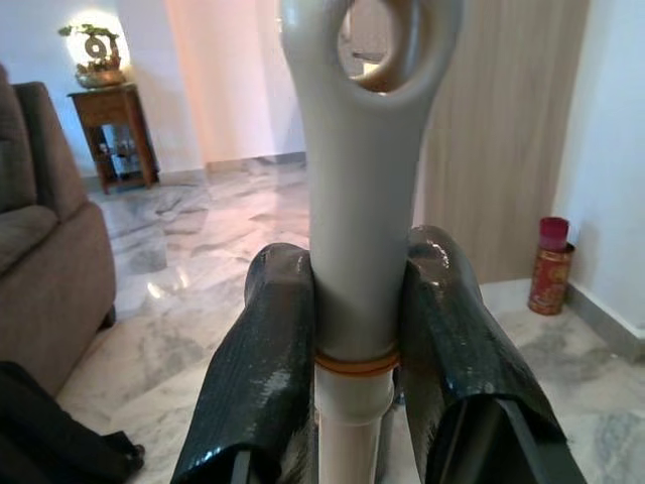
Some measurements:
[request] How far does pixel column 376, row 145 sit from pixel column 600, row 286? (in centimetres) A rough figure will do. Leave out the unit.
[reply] 134
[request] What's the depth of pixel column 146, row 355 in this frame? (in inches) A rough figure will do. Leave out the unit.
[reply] 49
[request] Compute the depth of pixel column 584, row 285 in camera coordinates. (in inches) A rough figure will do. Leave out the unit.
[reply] 48
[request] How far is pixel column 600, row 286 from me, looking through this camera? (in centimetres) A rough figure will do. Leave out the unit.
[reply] 115
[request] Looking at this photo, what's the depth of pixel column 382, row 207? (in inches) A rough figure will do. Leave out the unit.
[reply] 3
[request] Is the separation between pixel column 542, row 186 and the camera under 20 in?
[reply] Nope.
